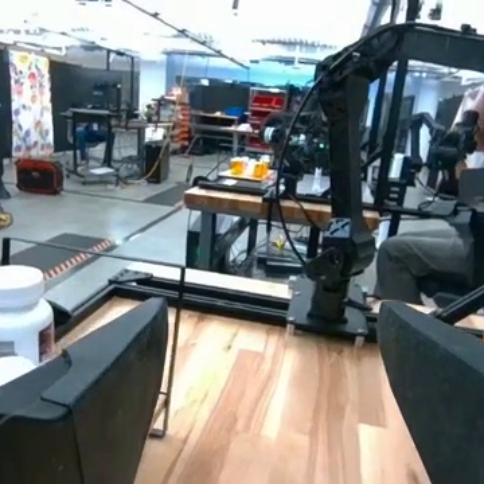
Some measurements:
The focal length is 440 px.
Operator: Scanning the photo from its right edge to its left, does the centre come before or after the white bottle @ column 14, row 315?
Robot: before
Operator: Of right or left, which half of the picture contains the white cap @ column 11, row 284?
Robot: left
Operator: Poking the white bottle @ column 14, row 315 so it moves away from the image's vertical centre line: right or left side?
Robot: right
